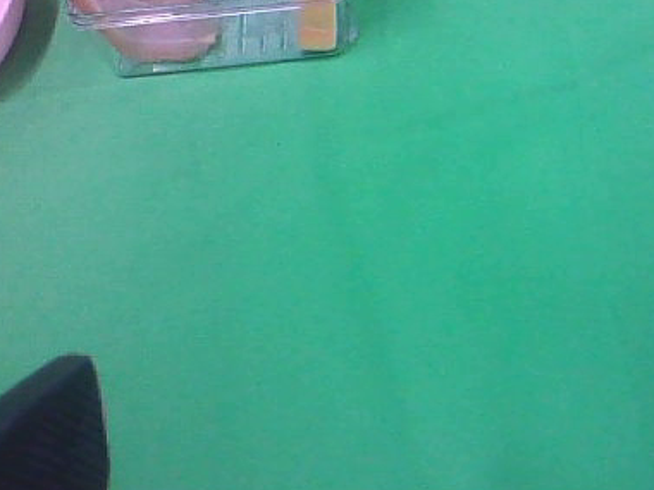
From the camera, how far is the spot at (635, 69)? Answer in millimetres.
395 millimetres

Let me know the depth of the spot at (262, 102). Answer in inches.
16.5 inches

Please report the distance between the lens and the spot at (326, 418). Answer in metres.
0.337 metres

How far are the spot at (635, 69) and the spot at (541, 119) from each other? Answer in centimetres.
5.4 centimetres

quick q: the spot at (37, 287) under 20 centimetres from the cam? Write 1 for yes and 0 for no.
0

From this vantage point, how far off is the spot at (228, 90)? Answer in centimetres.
42.5 centimetres

